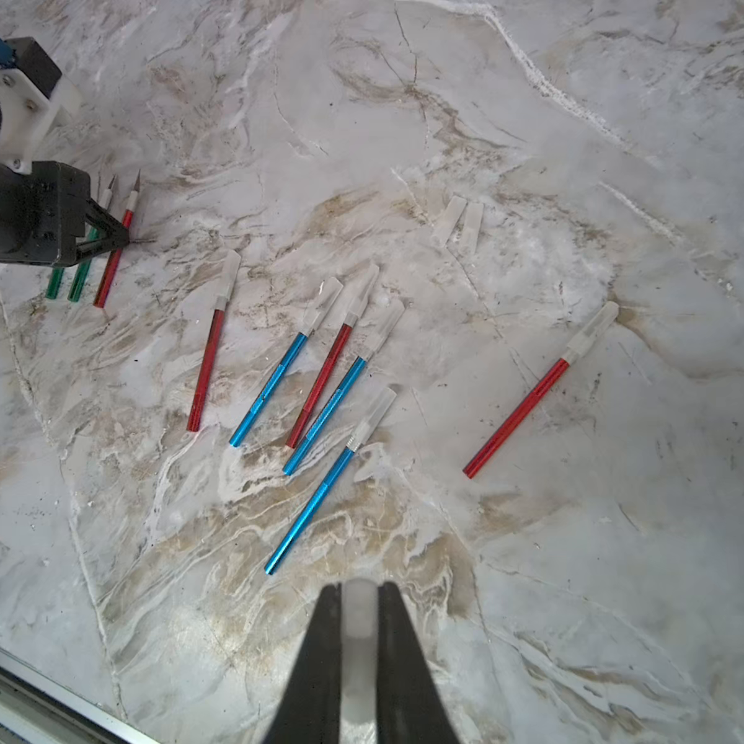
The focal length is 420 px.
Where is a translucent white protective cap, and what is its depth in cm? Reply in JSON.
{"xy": [329, 290], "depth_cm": 32.4}
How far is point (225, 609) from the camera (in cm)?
28.3
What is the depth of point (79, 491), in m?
0.336
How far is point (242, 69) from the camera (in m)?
0.432
